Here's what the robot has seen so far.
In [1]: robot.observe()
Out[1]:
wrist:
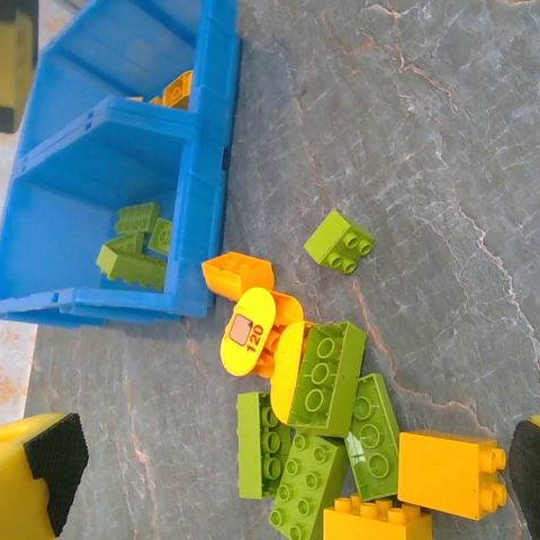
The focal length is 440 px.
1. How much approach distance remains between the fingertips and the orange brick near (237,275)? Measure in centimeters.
21.4cm.
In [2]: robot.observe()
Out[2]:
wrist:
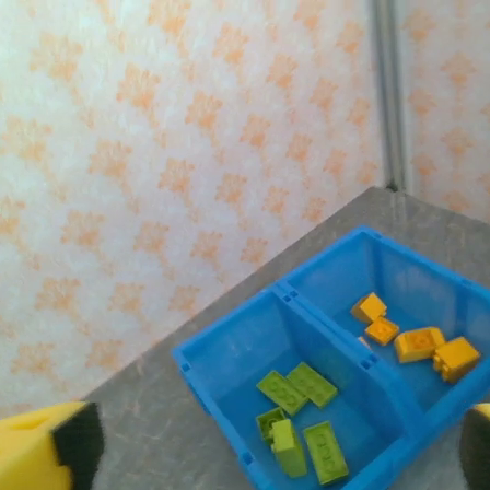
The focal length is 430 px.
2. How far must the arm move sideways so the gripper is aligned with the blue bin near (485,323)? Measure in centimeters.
Right 22.4cm.
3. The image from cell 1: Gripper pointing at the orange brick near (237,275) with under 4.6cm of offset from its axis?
No.
